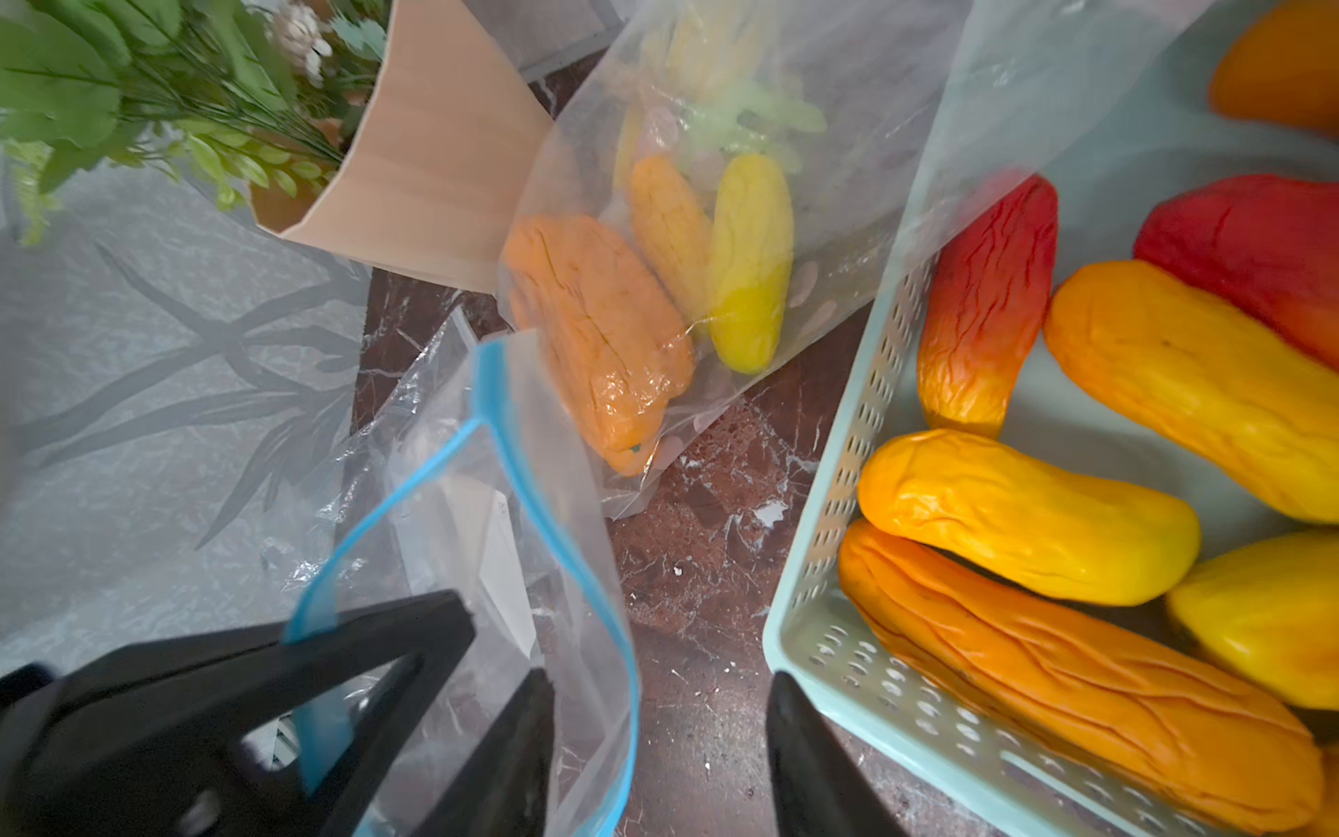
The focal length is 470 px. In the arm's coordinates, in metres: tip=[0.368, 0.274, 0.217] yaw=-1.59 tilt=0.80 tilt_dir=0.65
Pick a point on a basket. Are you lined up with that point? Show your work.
Basket: pixel (1071, 803)
Spot straight below the gripper: (841, 570)
Gap right in the image ≈ 0.083 m
Gap up in the image ≈ -0.071 m
Image right, in the arm's axes = (cos(yaw), sin(yaw)) = (cos(-1.59), sin(-1.59)) = (-0.019, -1.000)
Image up, in the arm's axes = (-sin(yaw), cos(yaw)) = (1.000, -0.019)
Move = gap right × image right + gap up × image up = 0.083 × (-0.019, -1.000) + (-0.071) × (1.000, -0.019) = (-0.073, -0.082) m
Goal = tip + move = (0.368, 0.274) + (-0.073, -0.082) = (0.295, 0.192) m
Length of the move = √((-0.073)² + (-0.082)²) = 0.110 m
Lined up (within 0.02 m)? 0.110 ≥ 0.02, so no
